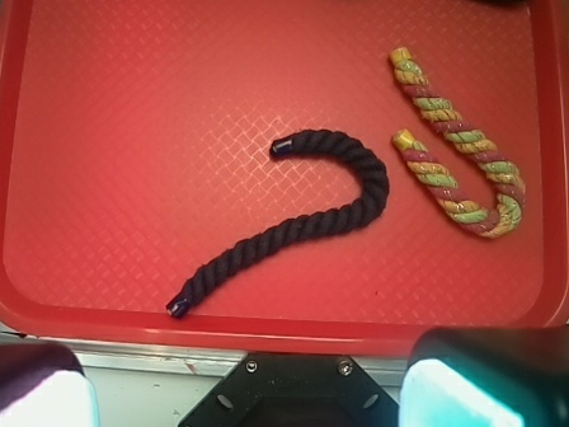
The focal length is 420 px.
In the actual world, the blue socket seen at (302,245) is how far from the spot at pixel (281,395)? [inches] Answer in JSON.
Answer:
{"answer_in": null}
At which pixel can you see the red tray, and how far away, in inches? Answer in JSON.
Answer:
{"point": [104, 99], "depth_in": 11.2}
